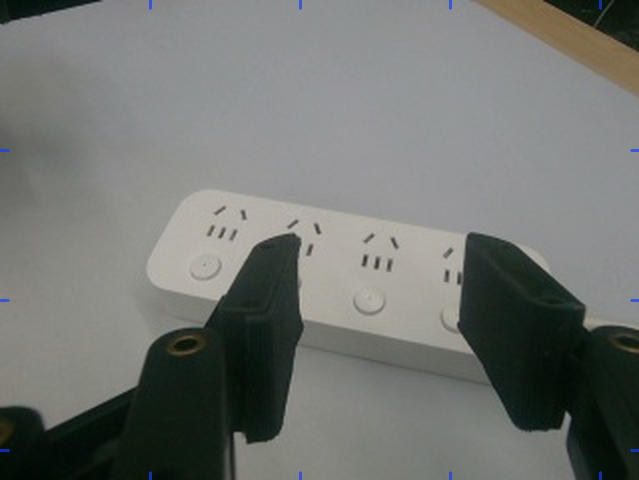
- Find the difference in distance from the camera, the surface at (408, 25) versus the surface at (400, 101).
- 6.6 cm
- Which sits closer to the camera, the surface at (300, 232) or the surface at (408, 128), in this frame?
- the surface at (300, 232)
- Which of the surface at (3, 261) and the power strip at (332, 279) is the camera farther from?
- the surface at (3, 261)
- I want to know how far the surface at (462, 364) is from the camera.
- 20.2 cm
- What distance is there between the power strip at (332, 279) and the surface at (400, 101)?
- 19.5 cm
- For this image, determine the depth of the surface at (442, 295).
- 20.8 cm
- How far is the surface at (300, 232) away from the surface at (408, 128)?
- 14.6 cm
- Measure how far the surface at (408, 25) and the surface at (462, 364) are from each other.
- 34.0 cm
